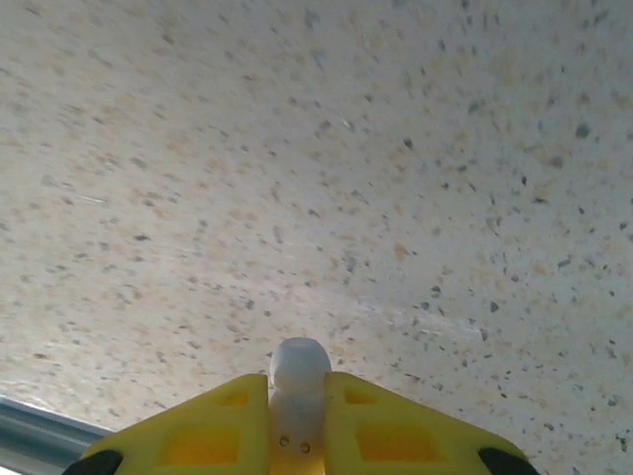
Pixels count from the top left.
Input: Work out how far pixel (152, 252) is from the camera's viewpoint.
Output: Estimated at 17.6 cm.
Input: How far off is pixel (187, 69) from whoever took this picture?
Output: I'd say 15.1 cm.
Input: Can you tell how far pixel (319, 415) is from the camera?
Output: Roughly 9.1 cm from the viewpoint.
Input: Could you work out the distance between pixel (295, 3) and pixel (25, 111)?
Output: Roughly 11.1 cm in a straight line.
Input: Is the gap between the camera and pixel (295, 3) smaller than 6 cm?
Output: No
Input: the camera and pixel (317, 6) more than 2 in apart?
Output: Yes
